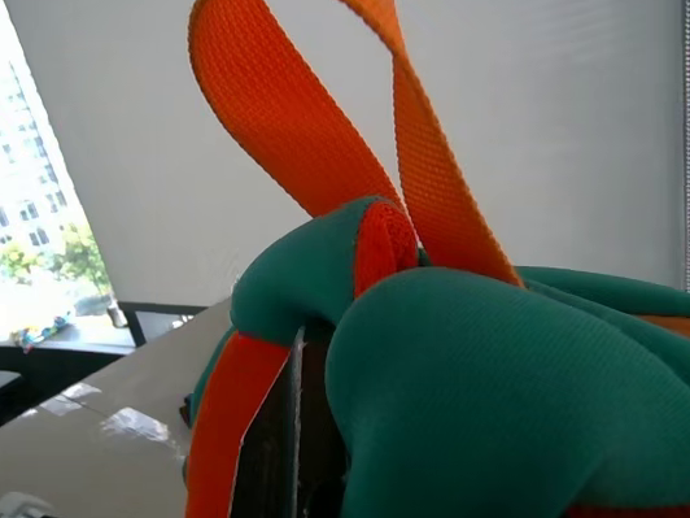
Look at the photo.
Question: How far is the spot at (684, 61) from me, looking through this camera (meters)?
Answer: 0.577 meters or so.

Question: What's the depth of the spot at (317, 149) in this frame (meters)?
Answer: The camera is 0.094 meters from the spot at (317, 149).

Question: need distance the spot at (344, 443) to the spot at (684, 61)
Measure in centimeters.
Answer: Just about 67.6 centimeters.

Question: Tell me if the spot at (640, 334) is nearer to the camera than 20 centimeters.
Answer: Yes

